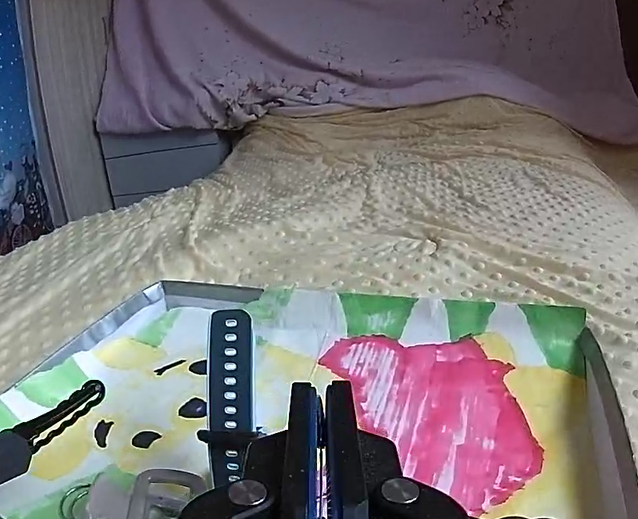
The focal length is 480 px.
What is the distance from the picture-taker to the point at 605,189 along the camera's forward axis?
652 millimetres

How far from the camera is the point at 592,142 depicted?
1087mm

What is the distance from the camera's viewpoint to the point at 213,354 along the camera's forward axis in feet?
0.597

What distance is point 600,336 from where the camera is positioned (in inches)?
12.37

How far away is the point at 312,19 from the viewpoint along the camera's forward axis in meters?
1.364

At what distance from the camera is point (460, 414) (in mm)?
268

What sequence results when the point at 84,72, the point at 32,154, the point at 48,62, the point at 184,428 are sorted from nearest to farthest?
the point at 184,428 < the point at 32,154 < the point at 48,62 < the point at 84,72

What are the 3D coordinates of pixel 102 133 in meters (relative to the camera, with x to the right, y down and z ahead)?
(-0.677, -0.400, 1.366)

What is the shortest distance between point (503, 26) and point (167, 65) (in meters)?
1.048

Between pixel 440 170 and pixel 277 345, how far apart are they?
21.95 inches

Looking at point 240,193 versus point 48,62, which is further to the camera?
point 48,62

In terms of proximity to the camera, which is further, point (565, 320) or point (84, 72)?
point (84, 72)

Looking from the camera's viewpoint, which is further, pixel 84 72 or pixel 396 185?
pixel 84 72

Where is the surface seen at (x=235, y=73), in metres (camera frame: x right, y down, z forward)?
(-0.238, -0.535, 1.297)

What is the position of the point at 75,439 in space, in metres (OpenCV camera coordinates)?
(-0.150, 0.110, 0.254)

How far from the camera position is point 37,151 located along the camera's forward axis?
1.121 m

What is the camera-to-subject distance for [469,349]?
12.05 inches

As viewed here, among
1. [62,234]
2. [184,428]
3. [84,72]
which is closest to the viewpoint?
[184,428]

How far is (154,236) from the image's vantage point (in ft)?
1.866

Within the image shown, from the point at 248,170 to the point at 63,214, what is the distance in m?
0.704

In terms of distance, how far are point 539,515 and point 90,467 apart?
24.2 centimetres

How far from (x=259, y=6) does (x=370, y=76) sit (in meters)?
0.464

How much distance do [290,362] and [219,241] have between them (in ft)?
0.757
